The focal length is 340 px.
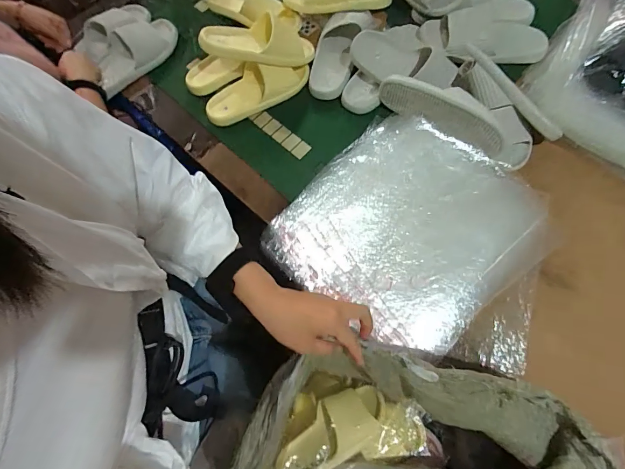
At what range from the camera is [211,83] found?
76.4 cm

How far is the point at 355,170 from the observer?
67.3 centimetres

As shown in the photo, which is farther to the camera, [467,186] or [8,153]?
[467,186]

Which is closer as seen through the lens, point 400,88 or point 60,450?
point 60,450

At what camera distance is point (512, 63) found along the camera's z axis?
763 mm

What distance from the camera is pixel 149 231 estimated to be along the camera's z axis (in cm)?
35.1

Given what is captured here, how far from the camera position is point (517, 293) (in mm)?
618

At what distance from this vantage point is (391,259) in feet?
2.08

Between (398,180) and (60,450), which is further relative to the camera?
(398,180)

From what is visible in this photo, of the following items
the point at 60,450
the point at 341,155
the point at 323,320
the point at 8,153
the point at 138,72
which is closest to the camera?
the point at 8,153

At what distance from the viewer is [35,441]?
19.9cm

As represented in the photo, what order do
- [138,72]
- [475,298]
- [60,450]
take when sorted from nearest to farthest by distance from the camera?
[60,450], [475,298], [138,72]

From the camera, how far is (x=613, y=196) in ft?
2.24

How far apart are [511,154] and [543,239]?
17.8cm

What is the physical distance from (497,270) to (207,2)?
2.959 ft

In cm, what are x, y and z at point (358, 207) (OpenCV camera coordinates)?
(8.8, -5.4, 65.9)

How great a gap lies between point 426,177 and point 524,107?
23.1 cm

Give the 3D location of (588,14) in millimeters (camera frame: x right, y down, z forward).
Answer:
(617, -492, 760)

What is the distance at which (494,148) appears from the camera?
664mm

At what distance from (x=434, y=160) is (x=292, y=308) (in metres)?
0.46

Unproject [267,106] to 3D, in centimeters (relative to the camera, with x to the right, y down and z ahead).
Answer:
(-9.8, -28.4, 74.6)

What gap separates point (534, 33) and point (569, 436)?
0.79m

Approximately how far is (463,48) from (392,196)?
1.170 ft
